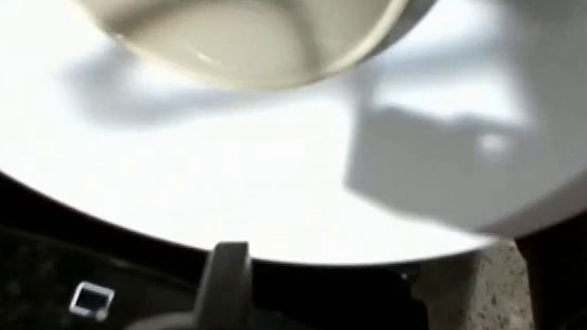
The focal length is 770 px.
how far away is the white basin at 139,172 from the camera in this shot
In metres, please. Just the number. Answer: 0.300
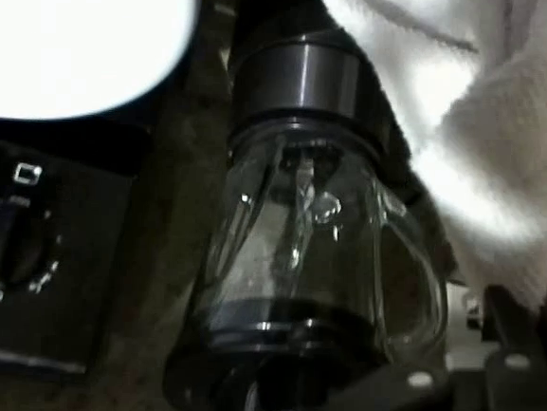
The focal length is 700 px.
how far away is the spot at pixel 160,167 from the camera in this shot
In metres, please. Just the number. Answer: 0.630
